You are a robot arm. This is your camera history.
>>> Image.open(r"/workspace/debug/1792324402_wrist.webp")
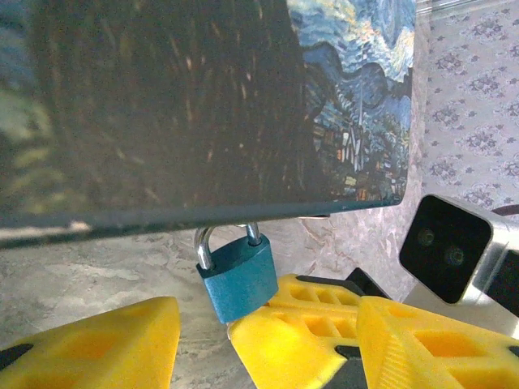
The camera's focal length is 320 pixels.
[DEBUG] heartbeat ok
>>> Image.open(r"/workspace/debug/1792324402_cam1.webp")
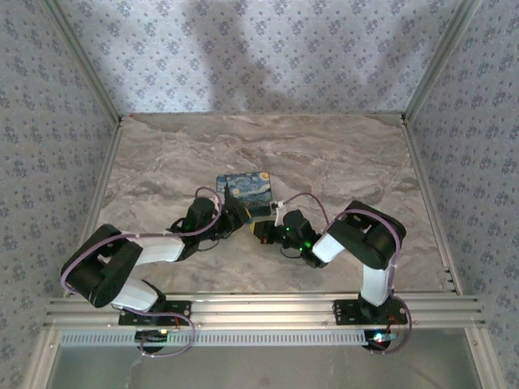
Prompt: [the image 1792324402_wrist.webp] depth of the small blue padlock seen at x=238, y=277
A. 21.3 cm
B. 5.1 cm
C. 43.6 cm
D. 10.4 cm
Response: D

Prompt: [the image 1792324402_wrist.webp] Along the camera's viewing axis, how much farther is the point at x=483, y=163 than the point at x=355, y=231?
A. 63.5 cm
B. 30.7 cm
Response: B

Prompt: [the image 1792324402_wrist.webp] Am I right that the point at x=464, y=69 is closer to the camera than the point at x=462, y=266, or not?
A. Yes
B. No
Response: B

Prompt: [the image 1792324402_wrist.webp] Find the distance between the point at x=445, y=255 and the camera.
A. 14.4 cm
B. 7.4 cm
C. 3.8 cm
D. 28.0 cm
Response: A

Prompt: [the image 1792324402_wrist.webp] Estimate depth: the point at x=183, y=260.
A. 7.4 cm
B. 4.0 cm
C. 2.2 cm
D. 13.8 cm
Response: D

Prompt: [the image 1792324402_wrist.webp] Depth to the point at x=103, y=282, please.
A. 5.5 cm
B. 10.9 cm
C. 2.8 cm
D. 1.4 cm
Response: B

